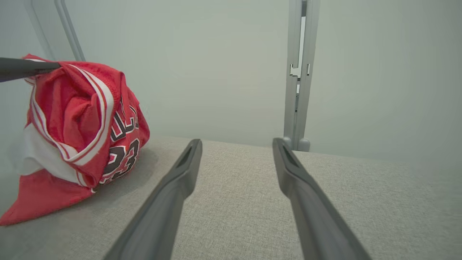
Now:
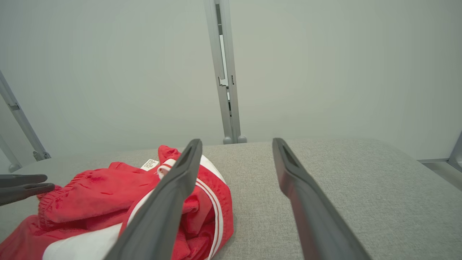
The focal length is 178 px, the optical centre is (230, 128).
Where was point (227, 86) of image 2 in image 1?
[299, 78]
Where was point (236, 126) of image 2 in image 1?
[301, 125]
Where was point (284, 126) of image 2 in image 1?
[364, 137]
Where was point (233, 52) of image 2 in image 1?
[316, 34]
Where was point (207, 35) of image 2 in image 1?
[285, 12]
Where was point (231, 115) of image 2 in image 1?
[296, 111]
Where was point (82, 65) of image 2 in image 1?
[147, 42]
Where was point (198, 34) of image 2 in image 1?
[274, 10]
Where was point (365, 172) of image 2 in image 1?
out of view
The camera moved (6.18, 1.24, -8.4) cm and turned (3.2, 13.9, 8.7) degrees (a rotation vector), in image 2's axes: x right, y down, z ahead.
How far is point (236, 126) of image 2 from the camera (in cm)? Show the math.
Same point in image 1: (301, 125)
Lens distortion: small
Corrected for the turn = (301, 125) rotated by (-3.2, -13.9, -8.7) degrees = (254, 128)
Disparity in x = 254 - 236 = 18 px
Pixels from centre = 254 - 230 = 24 px
Depth = (focal length * move right - pixels from centre * move ahead) / disparity = (178 * 6.18 - 24 * (-8.4)) / 18 = (1100.04 - (-201.6)) / 18 = 1301.64 / 18 = 72.3 cm
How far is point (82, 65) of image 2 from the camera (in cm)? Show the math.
Same point in image 1: (147, 42)
Lens distortion: too large to triangulate
Estimated depth: about 65.9 cm
